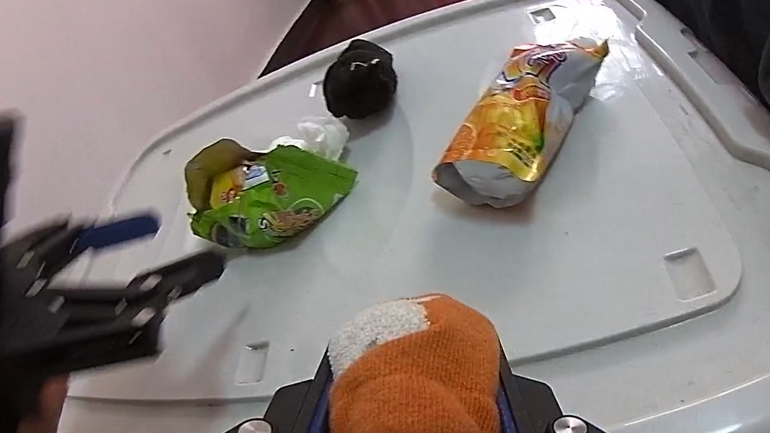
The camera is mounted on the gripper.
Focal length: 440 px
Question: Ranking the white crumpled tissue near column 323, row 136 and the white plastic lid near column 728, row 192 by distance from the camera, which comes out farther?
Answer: the white crumpled tissue

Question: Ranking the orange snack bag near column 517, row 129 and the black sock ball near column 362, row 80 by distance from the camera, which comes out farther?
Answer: the black sock ball

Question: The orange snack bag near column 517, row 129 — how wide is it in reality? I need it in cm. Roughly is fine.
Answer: 5 cm

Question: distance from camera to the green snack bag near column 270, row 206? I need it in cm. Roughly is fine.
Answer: 26 cm

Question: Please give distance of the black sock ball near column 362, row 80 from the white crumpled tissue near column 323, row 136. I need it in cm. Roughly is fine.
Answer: 5 cm

